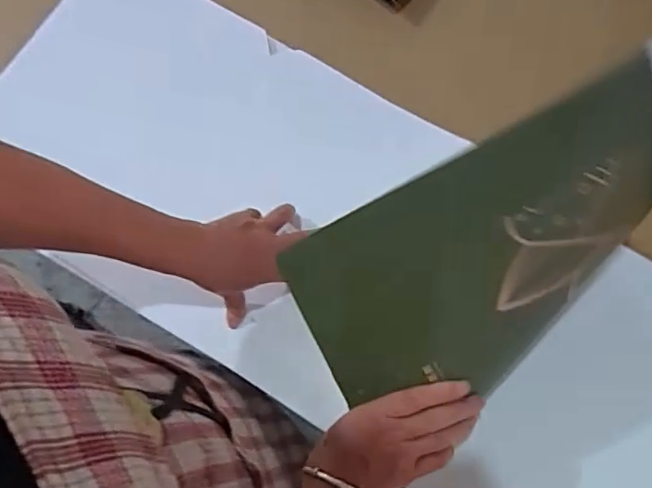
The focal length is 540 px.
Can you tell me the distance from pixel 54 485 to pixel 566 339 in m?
0.553

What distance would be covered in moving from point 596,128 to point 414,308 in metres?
0.205

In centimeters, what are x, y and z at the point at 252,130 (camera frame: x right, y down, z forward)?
(-9.1, -14.4, 76.5)

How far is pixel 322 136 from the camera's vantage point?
0.738m

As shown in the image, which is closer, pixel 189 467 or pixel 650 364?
pixel 189 467

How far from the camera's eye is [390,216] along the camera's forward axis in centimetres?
44.3

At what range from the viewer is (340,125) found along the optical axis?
0.721m

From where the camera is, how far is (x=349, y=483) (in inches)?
16.26

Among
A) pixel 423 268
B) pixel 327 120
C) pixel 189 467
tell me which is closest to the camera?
pixel 189 467

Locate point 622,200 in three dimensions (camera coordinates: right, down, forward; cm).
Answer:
(23.0, -3.4, 40.0)

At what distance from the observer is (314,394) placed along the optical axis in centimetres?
62.7

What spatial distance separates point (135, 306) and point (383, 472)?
0.333 metres

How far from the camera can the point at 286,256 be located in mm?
461

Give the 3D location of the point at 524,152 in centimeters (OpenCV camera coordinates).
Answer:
(14.6, -6.6, 39.2)

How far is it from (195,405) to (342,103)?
0.425 meters

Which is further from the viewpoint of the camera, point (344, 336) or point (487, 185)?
point (344, 336)

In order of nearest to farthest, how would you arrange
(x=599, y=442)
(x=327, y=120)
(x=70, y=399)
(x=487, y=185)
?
(x=70, y=399) < (x=487, y=185) < (x=599, y=442) < (x=327, y=120)

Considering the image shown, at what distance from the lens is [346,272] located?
1.534ft

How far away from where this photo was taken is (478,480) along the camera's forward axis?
0.550 m

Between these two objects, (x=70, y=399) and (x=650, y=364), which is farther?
(x=650, y=364)

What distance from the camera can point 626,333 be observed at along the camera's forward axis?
0.575m

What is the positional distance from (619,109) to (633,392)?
357 mm

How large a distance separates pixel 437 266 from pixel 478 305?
0.054 metres
